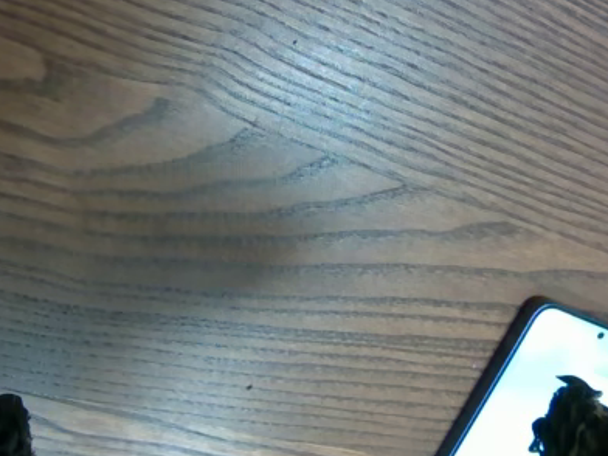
depth from camera for the phone at (x=517, y=427)
Use millimetres. Roughly is fine.
Answer:
232
how about the phone at (x=517, y=427), up or down from the gripper axis in the gripper cam?
Answer:
down
State the lateral offset of the phone at (x=517, y=427) with respect to the gripper tips. Use millimetres. Roughly is fine.
Answer:
right by 113
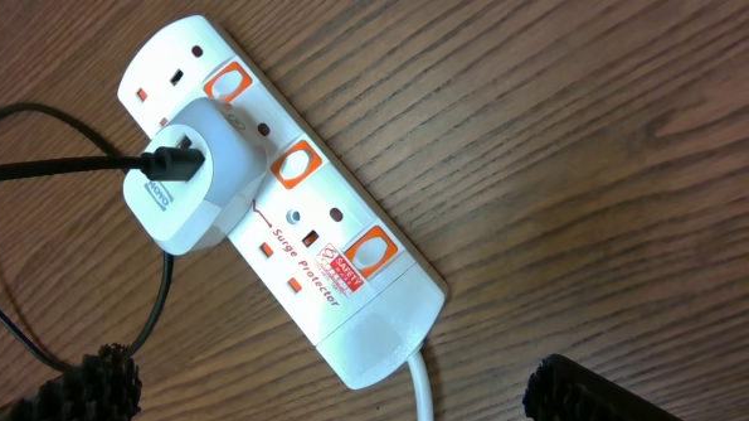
depth from camera for the white adapter at (x=189, y=183)
Use millimetres. Roughly is fine.
Answer:
172
how about the white adapter at (x=189, y=183), up or down from the gripper axis in the gripper cam?
Answer:
up
State the lateral offset of the white adapter at (x=189, y=183) with respect to the gripper tips. Use millimetres. Roughly is fine.
Answer:
left by 65
